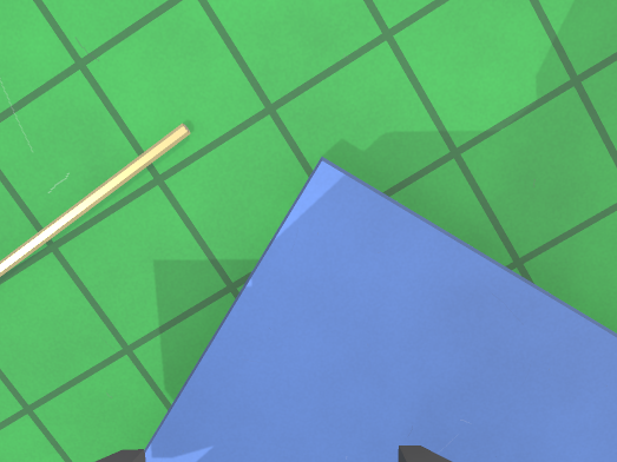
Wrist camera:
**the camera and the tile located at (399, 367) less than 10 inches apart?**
yes

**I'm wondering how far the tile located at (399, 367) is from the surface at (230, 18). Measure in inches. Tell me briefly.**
Roughly 3.5 inches in a straight line.

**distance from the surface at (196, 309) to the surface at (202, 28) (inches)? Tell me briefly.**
Estimated: 2.6 inches.

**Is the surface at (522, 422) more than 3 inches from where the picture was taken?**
yes

